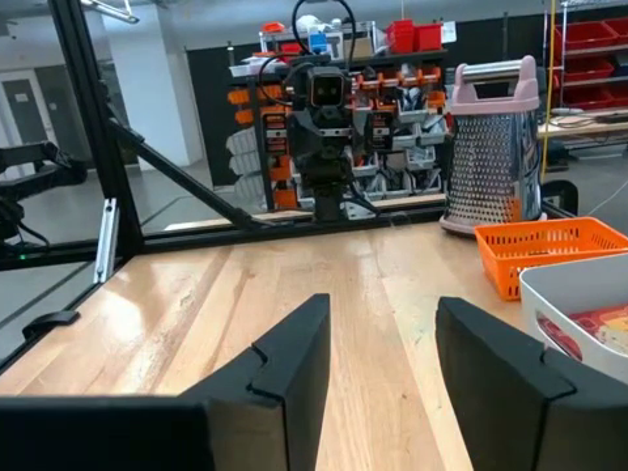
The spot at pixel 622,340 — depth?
31.3 centimeters
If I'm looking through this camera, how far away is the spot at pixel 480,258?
58.8 centimeters
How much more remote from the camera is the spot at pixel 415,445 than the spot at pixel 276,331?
22.1 centimeters
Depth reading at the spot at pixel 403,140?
227.4 centimeters
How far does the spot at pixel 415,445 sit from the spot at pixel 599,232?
36.5 centimeters
